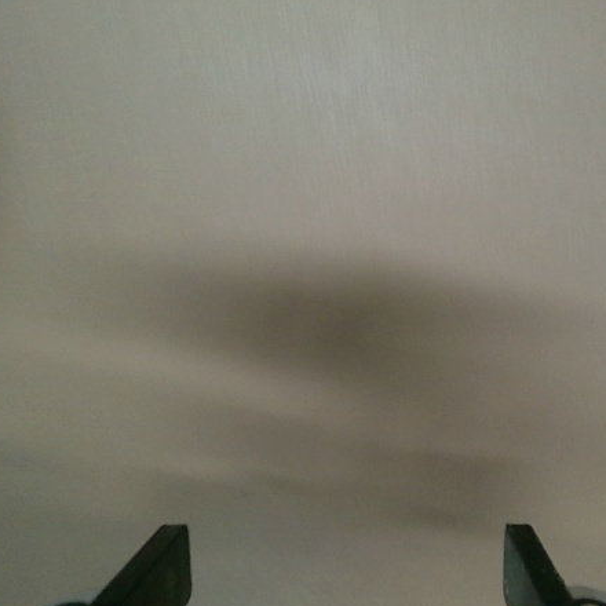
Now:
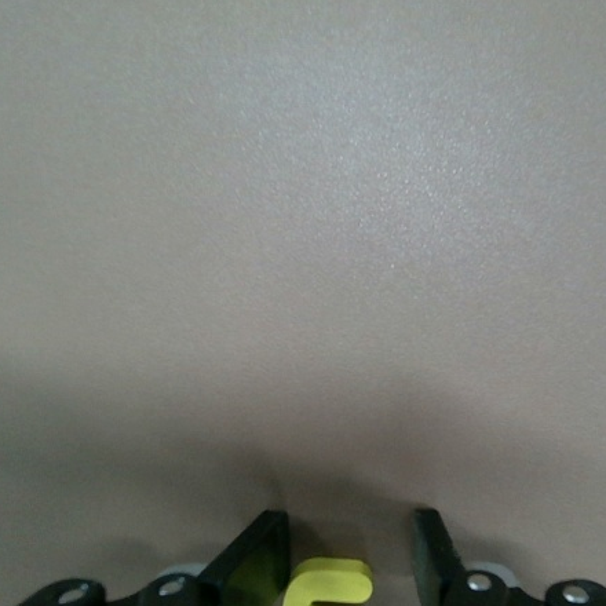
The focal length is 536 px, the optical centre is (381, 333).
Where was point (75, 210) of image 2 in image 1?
[240, 527]
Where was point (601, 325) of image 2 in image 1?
[600, 524]
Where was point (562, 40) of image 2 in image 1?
[551, 355]
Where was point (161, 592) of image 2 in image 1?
on the gripper
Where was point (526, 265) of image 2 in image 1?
[545, 500]
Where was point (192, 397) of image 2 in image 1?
out of view
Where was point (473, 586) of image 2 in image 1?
on the gripper
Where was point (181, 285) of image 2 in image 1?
[319, 556]
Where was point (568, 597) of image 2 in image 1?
on the gripper
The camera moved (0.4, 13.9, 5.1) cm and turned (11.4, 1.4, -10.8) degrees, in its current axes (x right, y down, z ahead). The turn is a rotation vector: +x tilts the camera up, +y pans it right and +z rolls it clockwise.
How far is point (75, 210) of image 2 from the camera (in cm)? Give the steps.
Match in image 1: (240, 527)
Lens distortion: small
Corrected for the turn = (240, 527) rotated by (-11.4, -1.4, 10.8) degrees = (164, 624)
Disparity in y = 624 - 210 = 414 px
Pixels from centre = 624 - 333 = 291 px
Depth = (focal length · move down - pixels from centre · move ahead) / disparity = (536 · 13.9 - 291 · 5.1) / 414 = (7450.4 - 1484.1) / 414 = 5966.3 / 414 = 14.4 cm
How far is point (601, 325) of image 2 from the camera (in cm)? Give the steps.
Match in image 1: (600, 524)
Lens distortion: small
Corrected for the turn = (600, 524) rotated by (-11.4, -1.4, 10.8) degrees = (553, 694)
Disparity in y = 694 - 325 = 369 px
Pixels from centre = 694 - 333 = 361 px
Depth = (focal length · move down - pixels from centre · move ahead) / disparity = (536 · 13.9 - 361 · 5.1) / 369 = (7450.4 - 1841.1) / 369 = 5609.3 / 369 = 15.2 cm
